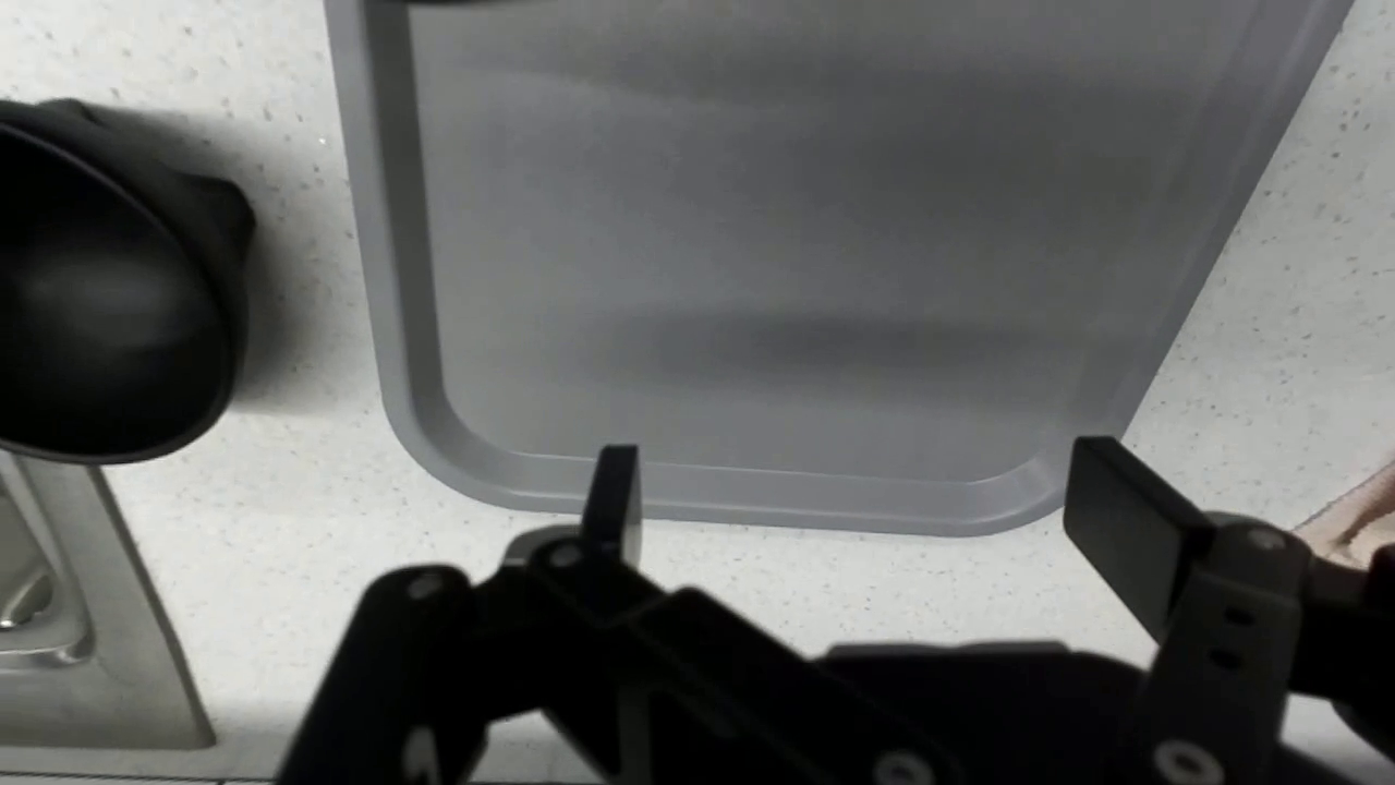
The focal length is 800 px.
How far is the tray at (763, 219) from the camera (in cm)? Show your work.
Physical size ≈ 30.8 cm
Opposite edges: (364, 268), (1211, 268)
Size in the image = 1211 - 364 = 847 px
Depth = focal length * physical size / size in the image = 800 * 30.8 / 847 = 29.1 cm
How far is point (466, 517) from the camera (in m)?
0.38
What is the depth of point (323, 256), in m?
0.30
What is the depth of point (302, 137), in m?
0.27
